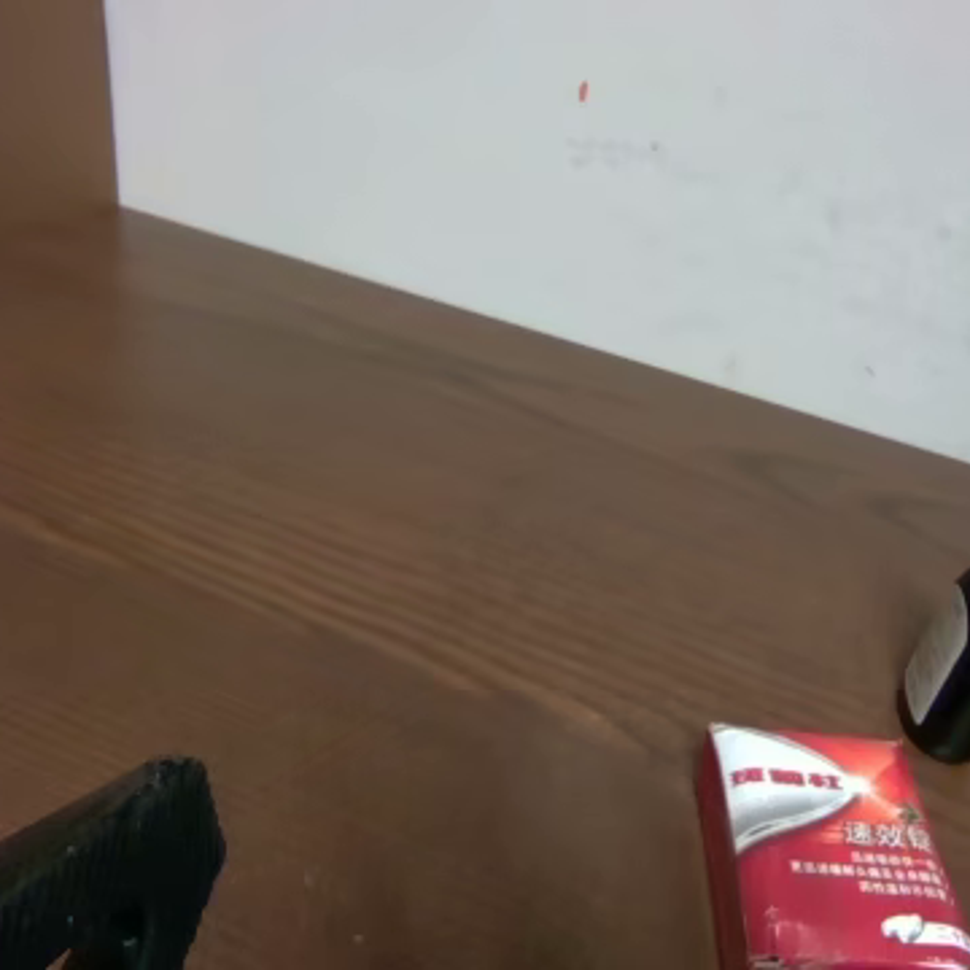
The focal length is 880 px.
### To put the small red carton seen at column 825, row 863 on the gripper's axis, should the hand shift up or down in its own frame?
down

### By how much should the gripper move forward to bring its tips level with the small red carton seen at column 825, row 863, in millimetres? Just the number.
109

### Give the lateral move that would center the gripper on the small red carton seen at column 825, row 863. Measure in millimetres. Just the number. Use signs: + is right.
63

